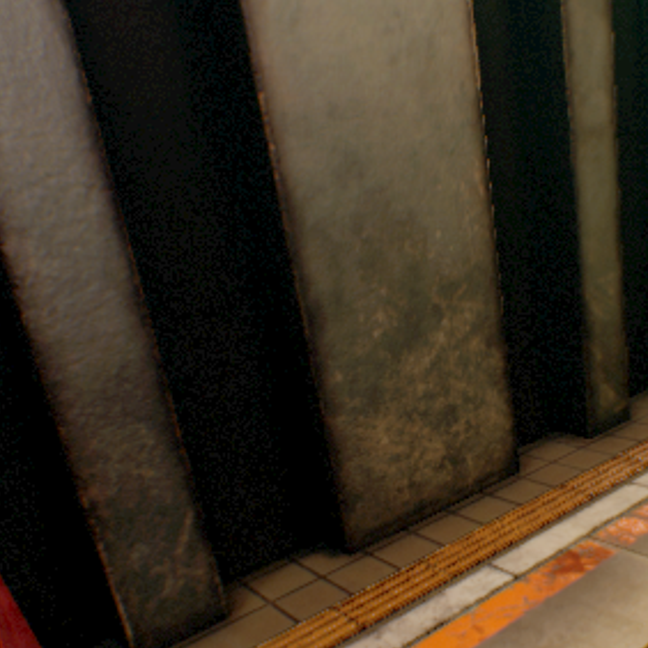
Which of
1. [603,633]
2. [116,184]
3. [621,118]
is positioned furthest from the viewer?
[621,118]

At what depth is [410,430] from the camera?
4.68 metres

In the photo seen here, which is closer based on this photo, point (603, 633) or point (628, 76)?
point (603, 633)

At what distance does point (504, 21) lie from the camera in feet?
17.6

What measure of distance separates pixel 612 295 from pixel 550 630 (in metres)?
3.16

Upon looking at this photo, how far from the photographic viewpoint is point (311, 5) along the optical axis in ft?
13.8

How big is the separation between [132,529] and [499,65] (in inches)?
154

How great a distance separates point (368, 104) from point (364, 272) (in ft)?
3.01

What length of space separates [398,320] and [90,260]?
1.77 metres

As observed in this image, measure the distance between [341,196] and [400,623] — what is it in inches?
93.2

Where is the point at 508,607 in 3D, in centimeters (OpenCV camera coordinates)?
(96, 148, 356)

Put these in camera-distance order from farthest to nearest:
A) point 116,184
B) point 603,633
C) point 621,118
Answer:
point 621,118
point 116,184
point 603,633

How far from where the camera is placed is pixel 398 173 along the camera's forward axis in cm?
453

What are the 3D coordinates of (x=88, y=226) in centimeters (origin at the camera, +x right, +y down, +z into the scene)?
(-100, -39, 365)

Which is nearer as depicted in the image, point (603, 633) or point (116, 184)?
point (603, 633)

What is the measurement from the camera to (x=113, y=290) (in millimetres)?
3711

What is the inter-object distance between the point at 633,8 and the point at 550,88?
146 cm

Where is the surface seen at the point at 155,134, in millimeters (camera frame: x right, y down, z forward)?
(-803, -913, 4173)

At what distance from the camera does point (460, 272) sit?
483 centimetres

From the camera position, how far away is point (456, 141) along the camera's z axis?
15.6ft

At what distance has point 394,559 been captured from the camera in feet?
14.1

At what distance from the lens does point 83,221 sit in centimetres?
364

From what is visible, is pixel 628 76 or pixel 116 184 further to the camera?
pixel 628 76
